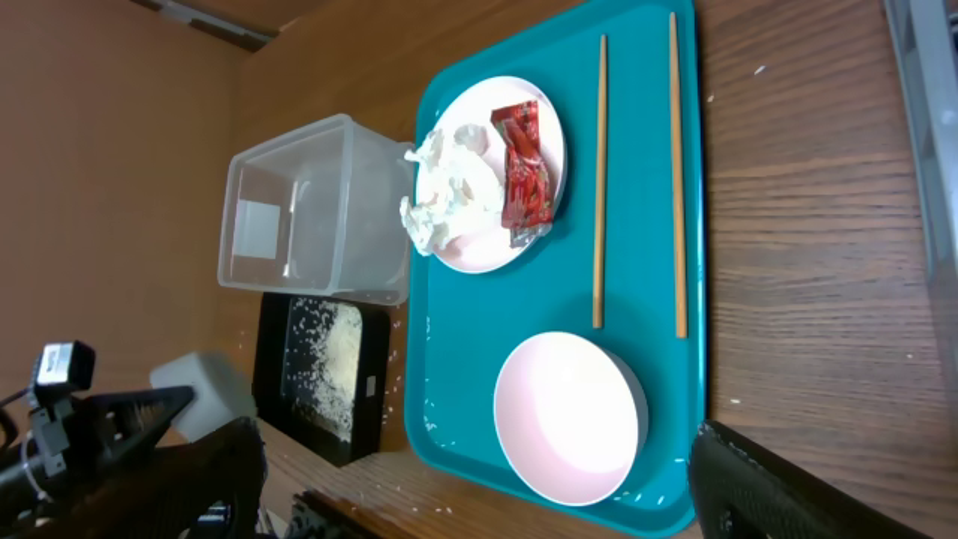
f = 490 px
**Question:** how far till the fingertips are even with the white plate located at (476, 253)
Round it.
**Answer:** 36 cm

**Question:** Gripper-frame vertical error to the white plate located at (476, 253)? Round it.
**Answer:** 11 cm down

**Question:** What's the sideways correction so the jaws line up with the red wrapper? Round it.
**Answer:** 4 cm right

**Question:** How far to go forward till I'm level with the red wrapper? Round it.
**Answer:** 33 cm

